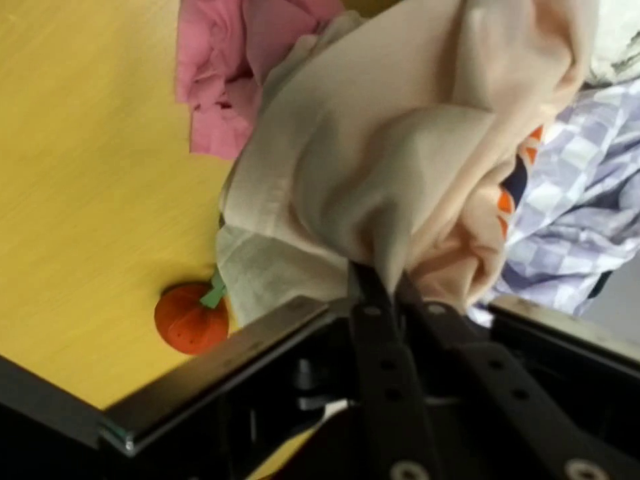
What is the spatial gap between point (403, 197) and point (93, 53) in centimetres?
33.9

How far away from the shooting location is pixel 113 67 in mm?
388

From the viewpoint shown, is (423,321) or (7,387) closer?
(423,321)

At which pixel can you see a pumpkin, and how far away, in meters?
[192,319], 0.506 meters

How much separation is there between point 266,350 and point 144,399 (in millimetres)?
29

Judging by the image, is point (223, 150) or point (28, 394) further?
point (28, 394)

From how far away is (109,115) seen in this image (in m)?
0.412

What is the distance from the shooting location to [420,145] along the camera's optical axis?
14.6 centimetres

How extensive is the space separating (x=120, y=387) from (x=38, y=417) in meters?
1.813

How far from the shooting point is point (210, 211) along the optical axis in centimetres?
48.2

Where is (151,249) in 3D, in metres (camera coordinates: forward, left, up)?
(0.507, 0.178, -0.009)

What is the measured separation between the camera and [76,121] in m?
0.412

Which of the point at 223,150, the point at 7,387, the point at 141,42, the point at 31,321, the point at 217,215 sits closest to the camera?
the point at 141,42

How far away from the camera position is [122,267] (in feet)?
1.706

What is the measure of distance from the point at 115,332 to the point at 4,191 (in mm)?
217

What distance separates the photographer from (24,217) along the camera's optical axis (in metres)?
0.470

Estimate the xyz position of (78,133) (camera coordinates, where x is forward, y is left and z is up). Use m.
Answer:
(0.419, 0.212, 0.094)

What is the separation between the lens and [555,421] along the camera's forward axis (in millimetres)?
81
